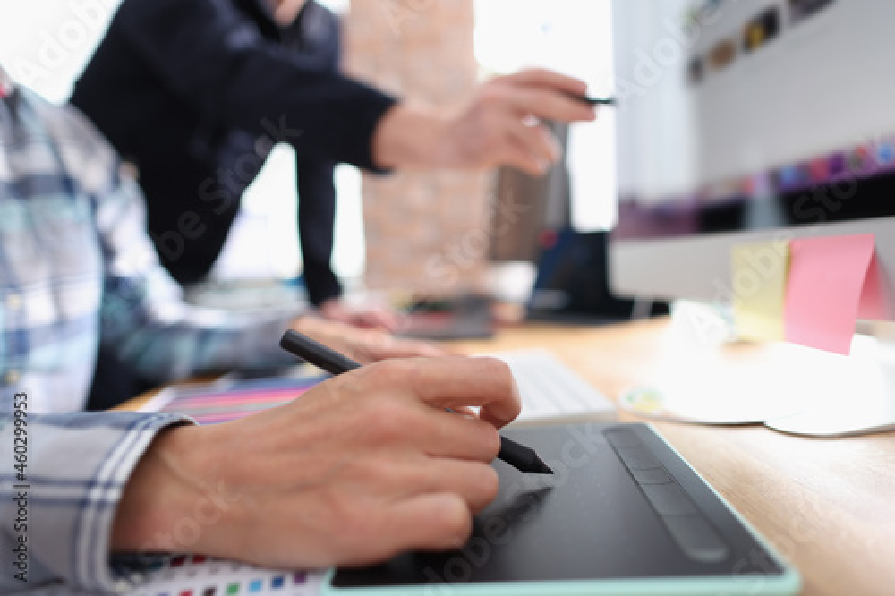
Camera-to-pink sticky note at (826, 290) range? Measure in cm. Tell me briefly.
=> Estimated at 40.0cm.
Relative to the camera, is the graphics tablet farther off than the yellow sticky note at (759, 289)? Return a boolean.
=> false
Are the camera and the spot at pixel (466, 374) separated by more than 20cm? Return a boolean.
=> true
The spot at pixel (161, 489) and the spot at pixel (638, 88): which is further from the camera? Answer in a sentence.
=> It would be the spot at pixel (638, 88).
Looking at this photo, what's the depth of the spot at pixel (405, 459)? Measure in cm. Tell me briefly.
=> Estimated at 31.4cm.
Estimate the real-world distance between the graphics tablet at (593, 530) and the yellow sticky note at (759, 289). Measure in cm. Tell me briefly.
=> 25.7cm
